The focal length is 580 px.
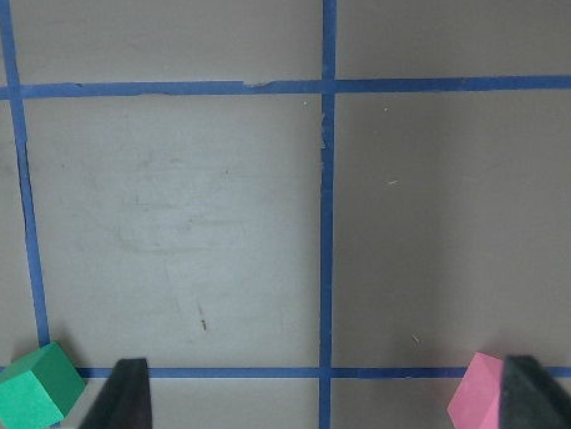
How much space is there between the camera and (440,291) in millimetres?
472

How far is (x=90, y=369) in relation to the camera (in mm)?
496

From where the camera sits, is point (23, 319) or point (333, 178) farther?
point (23, 319)

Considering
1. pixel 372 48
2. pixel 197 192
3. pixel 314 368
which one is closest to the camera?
pixel 372 48

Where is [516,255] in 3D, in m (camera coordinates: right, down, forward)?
(0.184, 0.032, 0.464)

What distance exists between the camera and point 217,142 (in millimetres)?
449

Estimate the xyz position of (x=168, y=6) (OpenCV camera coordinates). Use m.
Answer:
(-0.085, -0.151, 0.427)

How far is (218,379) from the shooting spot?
49.5 cm

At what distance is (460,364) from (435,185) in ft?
0.509

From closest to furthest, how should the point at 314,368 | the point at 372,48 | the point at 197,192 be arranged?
the point at 372,48 < the point at 197,192 < the point at 314,368

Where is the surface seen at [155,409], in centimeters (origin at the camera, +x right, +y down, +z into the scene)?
(-11.3, 17.0, 50.3)

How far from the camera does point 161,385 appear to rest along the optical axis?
498 millimetres

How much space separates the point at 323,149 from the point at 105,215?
0.592 feet

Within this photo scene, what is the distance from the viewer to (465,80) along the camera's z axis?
434 mm

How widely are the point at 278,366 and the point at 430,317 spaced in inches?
5.24

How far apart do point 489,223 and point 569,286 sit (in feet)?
0.281

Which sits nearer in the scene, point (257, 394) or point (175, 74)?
point (175, 74)

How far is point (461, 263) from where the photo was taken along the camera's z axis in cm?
46.6

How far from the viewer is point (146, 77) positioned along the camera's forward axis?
439 millimetres

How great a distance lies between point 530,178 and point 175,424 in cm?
35.9

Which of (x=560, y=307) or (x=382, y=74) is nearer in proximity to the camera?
(x=382, y=74)

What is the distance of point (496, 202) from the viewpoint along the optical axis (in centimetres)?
45.5

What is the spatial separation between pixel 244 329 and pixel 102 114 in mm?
206
